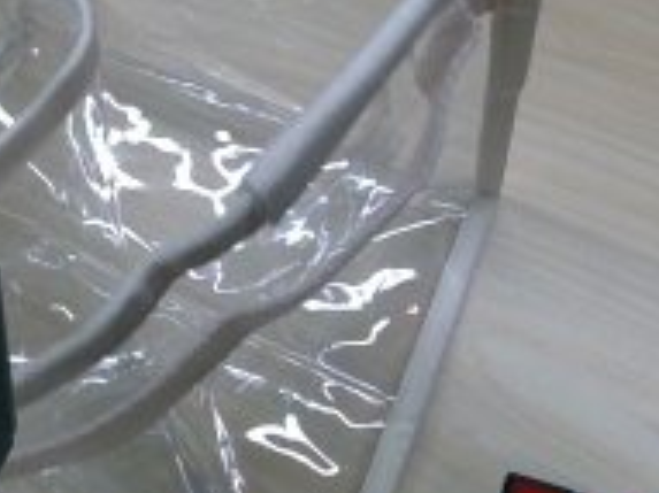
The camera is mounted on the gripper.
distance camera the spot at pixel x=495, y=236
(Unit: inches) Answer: 12.4 inches.
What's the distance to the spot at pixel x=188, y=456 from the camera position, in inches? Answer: 10.6 inches.
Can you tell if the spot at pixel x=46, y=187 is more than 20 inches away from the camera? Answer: No.
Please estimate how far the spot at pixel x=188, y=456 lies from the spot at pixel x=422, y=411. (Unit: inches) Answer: 3.4 inches.
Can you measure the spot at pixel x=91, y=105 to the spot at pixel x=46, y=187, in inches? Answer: 1.9 inches.
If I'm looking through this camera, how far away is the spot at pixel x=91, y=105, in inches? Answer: 13.5 inches.
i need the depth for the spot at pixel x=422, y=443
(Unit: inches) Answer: 10.8 inches.
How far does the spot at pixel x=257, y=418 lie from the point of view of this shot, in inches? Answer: 10.9 inches.
